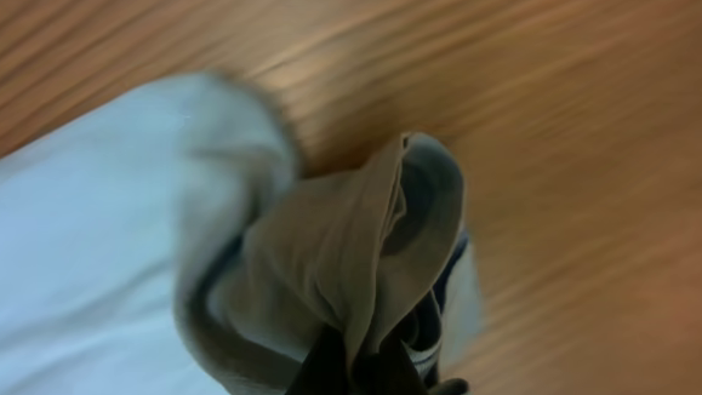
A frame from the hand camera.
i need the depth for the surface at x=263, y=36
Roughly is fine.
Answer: 19 cm
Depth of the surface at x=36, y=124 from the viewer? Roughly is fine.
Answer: 20 cm
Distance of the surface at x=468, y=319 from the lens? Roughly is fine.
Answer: 22 cm
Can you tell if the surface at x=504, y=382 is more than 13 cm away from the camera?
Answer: yes
